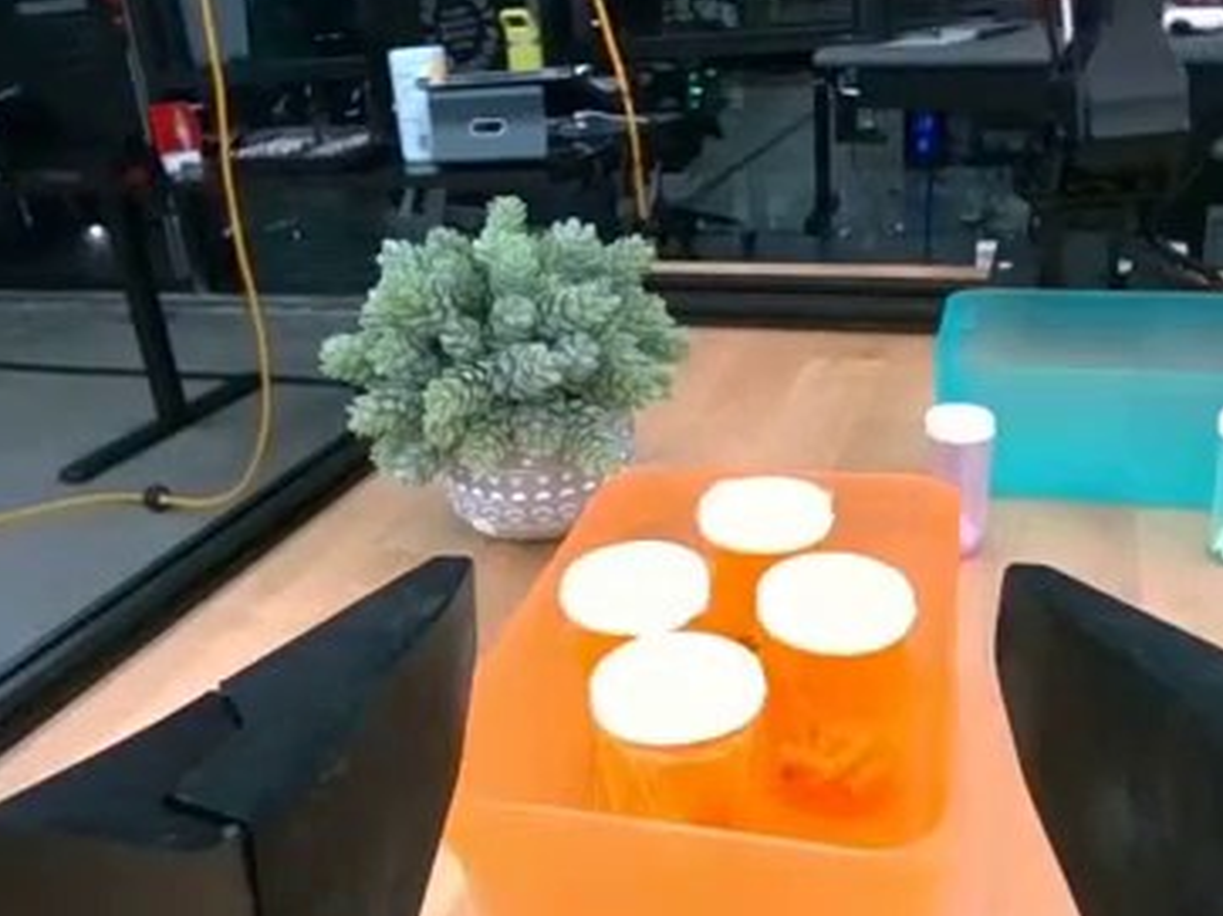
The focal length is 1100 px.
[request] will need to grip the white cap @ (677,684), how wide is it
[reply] 0.046 meters
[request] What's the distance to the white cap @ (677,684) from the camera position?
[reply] 0.286 meters
